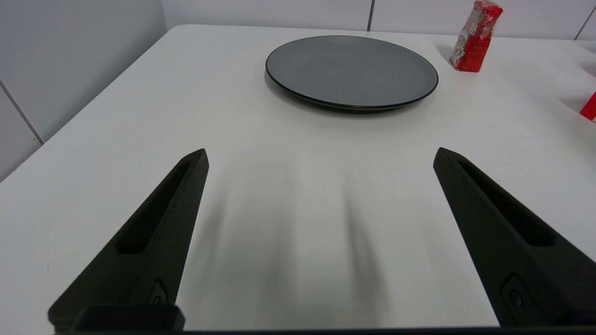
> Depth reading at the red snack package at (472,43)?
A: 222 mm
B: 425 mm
B: 425 mm
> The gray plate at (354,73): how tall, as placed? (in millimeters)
15 mm.
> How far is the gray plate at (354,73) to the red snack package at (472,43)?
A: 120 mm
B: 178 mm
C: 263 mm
B: 178 mm
